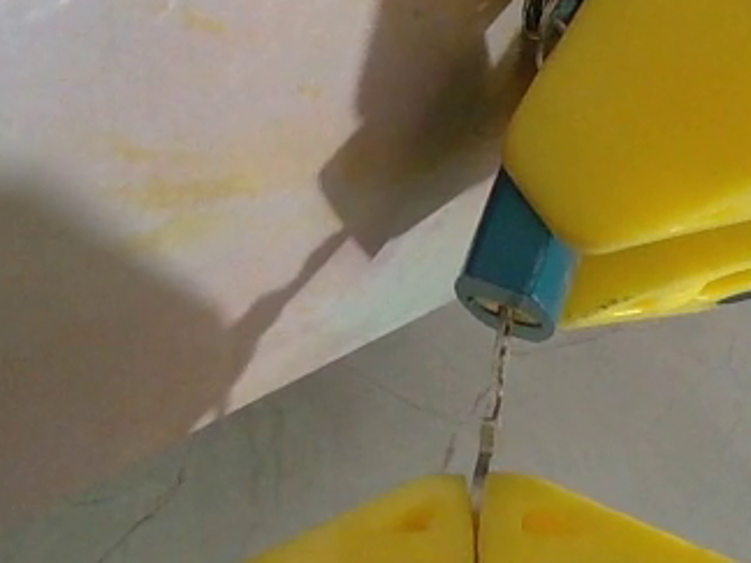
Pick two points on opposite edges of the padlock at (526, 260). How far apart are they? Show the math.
Actual size ≈ 1.0 cm
Opposite edges: (474, 240), (569, 277)
Size in pixels = √((569 - 474)² + (277 - 240)²) = 102 px
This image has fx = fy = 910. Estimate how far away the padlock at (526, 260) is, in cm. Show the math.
Distance = focal length · actual size / size in pixels = 910 · 1.0 / 102 = 8.9 cm
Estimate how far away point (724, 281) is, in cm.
11.9
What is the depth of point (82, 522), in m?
0.168
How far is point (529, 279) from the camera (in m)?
0.090
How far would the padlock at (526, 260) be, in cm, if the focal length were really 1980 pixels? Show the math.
Distance = focal length · actual size / size in pixels = 1980 · 1.0 / 102 = 19.4 cm
